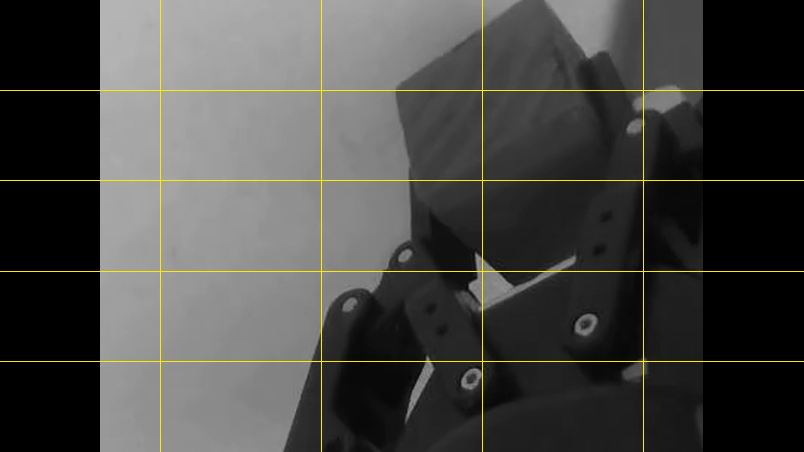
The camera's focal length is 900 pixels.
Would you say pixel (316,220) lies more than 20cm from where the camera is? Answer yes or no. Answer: Yes.
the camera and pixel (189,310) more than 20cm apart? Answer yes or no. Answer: Yes.
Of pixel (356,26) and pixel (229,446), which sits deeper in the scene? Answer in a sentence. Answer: My answer is pixel (229,446).
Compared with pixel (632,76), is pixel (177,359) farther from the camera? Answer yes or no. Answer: Yes.
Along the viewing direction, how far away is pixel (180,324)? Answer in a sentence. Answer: I'd estimate 42.8cm.
